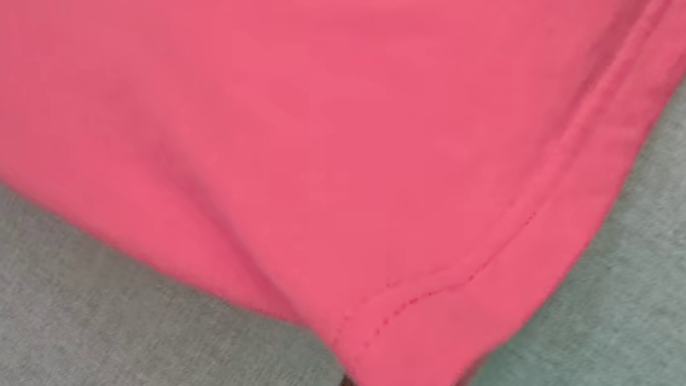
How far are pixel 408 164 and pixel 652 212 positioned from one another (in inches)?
2.34

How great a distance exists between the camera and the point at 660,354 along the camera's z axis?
0.127 m

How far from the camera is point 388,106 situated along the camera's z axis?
15.6 centimetres

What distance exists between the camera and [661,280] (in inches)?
5.21

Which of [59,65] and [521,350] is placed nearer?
[521,350]

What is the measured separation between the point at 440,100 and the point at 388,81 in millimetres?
15

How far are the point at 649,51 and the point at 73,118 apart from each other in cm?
15.4

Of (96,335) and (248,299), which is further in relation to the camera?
(96,335)

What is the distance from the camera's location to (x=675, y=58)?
148mm

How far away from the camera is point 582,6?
0.152 metres

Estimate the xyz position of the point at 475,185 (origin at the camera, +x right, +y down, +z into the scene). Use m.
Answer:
(0.032, -0.002, 0.143)

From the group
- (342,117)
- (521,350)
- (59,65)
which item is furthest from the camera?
(59,65)

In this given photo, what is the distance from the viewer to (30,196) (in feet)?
0.577

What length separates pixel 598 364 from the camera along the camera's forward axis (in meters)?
0.129

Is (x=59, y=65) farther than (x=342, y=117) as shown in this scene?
Yes

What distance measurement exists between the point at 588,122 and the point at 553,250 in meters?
0.033

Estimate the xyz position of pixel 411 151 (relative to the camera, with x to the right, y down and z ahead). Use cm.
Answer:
(1.7, -1.0, 14.9)

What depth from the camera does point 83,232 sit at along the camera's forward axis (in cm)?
18.0

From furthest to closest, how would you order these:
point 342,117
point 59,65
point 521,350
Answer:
point 59,65
point 342,117
point 521,350

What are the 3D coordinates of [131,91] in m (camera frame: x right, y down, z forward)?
(-0.058, -0.027, 0.176)

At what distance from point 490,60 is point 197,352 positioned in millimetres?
107

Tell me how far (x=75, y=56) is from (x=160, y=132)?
41 mm

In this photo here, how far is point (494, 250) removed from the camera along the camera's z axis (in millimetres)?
132
